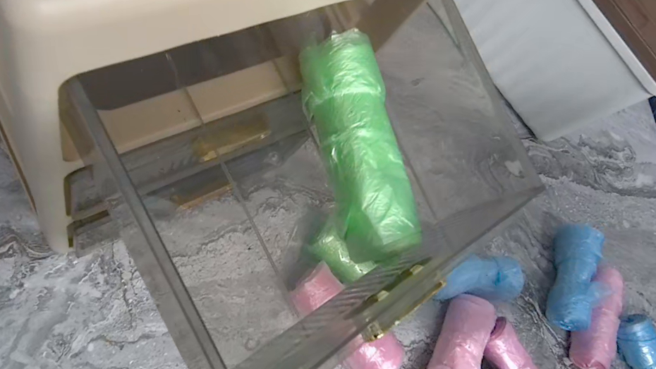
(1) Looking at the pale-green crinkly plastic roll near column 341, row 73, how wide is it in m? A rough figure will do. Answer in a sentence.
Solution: The true width of the pale-green crinkly plastic roll near column 341, row 73 is 0.04 metres.
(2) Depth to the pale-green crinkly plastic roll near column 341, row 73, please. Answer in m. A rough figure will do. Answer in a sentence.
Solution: From the look of it, the pale-green crinkly plastic roll near column 341, row 73 is 0.23 metres from the camera.
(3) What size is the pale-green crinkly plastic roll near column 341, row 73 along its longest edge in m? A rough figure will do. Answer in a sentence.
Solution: The longest side of the pale-green crinkly plastic roll near column 341, row 73 is approximately 0.10 metres.
